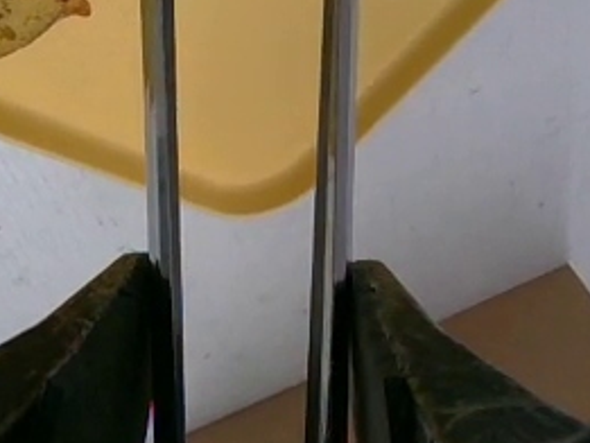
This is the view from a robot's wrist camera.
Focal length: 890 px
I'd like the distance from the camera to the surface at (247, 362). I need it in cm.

48.5

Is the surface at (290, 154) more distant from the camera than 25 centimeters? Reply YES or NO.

YES

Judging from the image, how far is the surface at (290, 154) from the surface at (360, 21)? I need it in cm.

6.8

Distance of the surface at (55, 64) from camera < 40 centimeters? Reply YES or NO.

YES

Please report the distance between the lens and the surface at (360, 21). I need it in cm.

33.2

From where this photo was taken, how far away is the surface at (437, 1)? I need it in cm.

34.1

